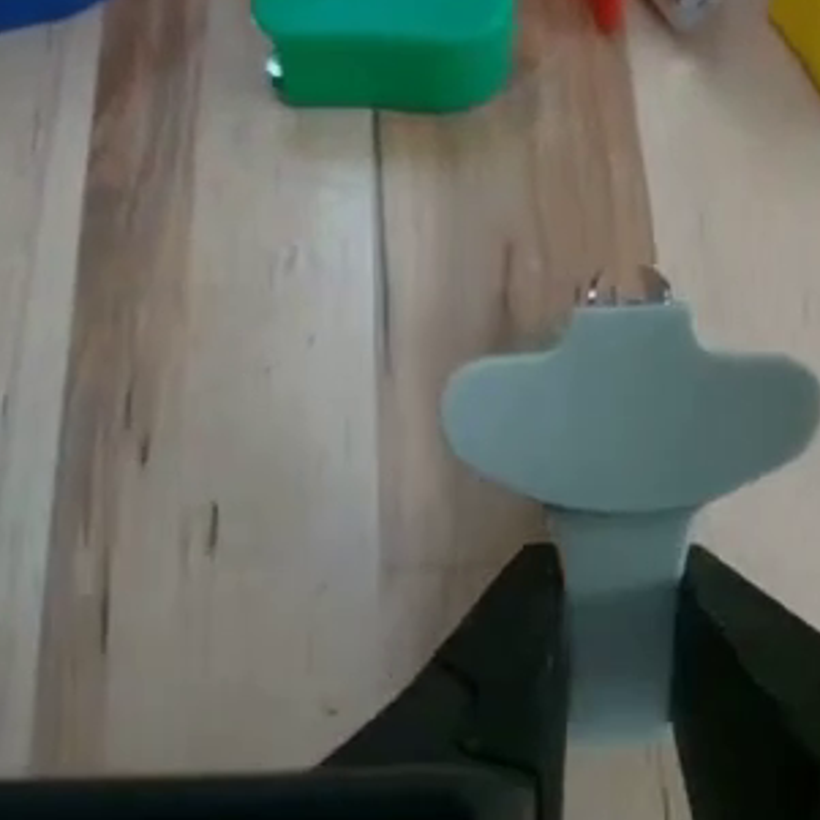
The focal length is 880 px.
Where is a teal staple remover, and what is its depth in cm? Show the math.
Position in the image: (388, 14)
Edge pixels: (260, 25), (513, 25)
Span in pixels = 513 − 260 = 253 px
Physical span ≈ 3.8 cm
Distance from the camera = focal length × physical span ÷ span in pixels = 880 × 3.8 ÷ 253 = 13.2 cm
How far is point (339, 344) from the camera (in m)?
0.132
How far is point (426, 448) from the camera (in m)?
0.128
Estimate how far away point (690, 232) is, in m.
0.143
